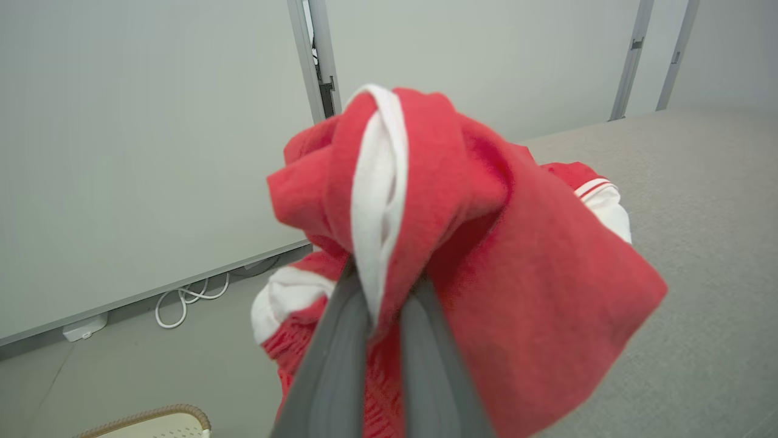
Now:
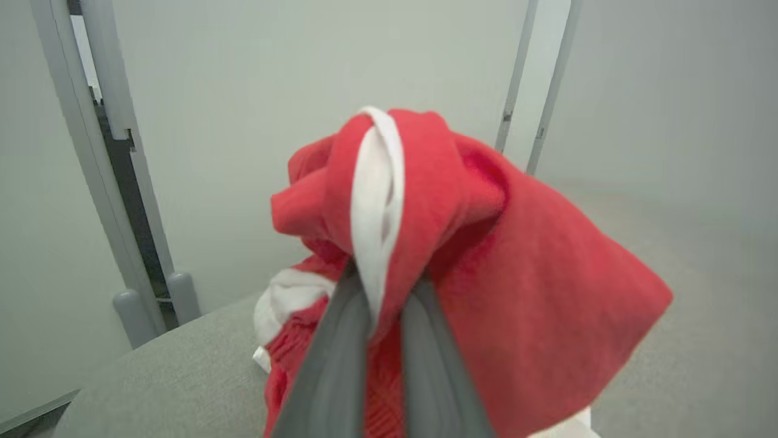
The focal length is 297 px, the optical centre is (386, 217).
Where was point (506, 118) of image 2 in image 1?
[635, 45]
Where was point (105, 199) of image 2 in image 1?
[319, 120]
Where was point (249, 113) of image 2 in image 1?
[398, 59]
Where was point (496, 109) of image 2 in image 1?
[625, 36]
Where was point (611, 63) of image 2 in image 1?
out of view
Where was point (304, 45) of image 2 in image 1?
[436, 3]
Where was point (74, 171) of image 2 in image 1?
[306, 102]
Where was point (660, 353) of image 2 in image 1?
[706, 194]
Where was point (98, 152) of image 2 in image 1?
[317, 91]
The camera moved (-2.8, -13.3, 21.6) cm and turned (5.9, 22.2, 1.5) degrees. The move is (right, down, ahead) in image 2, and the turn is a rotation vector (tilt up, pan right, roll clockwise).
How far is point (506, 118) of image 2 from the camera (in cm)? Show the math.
Same point in image 1: (635, 45)
Lens distortion: too large to triangulate
Depth ≈ 106.2 cm
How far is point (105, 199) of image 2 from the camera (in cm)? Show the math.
Same point in image 1: (319, 120)
Lens distortion: too large to triangulate
Depth ≈ 41.8 cm
